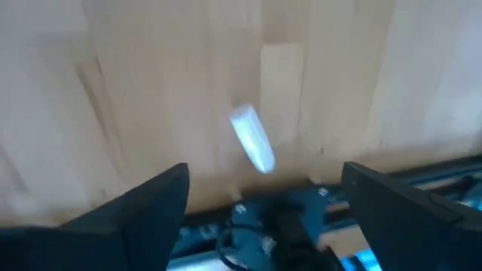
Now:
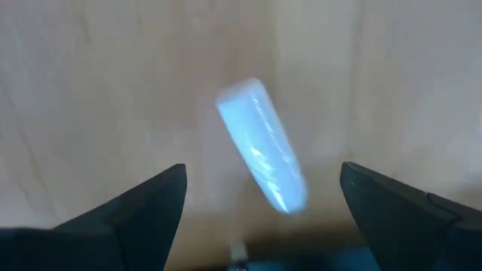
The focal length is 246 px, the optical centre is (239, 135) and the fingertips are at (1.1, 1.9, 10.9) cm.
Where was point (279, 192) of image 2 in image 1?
[261, 163]
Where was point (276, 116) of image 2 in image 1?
[261, 124]
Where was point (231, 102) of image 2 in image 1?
[238, 119]
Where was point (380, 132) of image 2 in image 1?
[315, 127]
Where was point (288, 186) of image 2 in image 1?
[265, 159]
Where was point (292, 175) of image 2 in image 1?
[268, 153]
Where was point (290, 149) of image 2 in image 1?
[268, 139]
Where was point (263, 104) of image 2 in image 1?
[254, 117]
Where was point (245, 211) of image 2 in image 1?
[241, 172]
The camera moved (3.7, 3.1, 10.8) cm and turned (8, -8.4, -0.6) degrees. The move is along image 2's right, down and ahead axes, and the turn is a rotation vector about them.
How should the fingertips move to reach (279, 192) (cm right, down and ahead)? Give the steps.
Same point in image 1: (261, 163)
Lens distortion: small
Corrected for the turn = (261, 163) rotated by (-8, 8.4, 0.6) degrees = (299, 200)
Disparity in x = 299 - 279 = 20 px
Pixels from centre = 299 - 239 = 60 px
Depth = (focal length * move right - pixels from centre * move ahead) / disparity = (246 * 3.7 - 60 * 10.8) / 20 = (910.2 - 648) / 20 = 262.2 / 20 = 13.1 cm
Right of the camera = (x - centre x) * depth / focal length = (279 - 239) * 13.1 / 246 = 2.1 cm
Down from the camera = (y - centre y) * depth / focal length = (192 - 135) * 13.1 / 246 = 3.0 cm
Offset = (right, down, depth) - fingertips = (2.1, 3.0, 13.1) - (1.1, 1.9, 10.9) = (1.0, 1.1, 2.2) cm
Is that point where the fingertips would close? no
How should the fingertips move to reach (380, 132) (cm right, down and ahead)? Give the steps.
Same point in image 1: (315, 127)
Lens distortion: small
Corrected for the turn = (315, 127) rotated by (-8, 8.4, 0.6) degrees = (357, 163)
Disparity in y = 163 - 132 = 31 px
Pixels from centre = 163 - 135 = 28 px
Depth = (focal length * move down - pixels from centre * move ahead) / disparity = (246 * 3.1 - 28 * 10.8) / 31 = (762.6 - 302.4) / 31 = 460.2 / 31 = 14.8 cm
Right of the camera = (x - centre x) * depth / focal length = (380 - 239) * 14.8 / 246 = 8.5 cm
Down from the camera = (y - centre y) * depth / focal length = (132 - 135) * 14.8 / 246 = -0.2 cm
Offset = (right, down, depth) - fingertips = (8.5, -0.2, 14.8) - (1.1, 1.9, 10.9) = (7.4, -2.1, 3.9) cm
Is that point where the fingertips would close? no
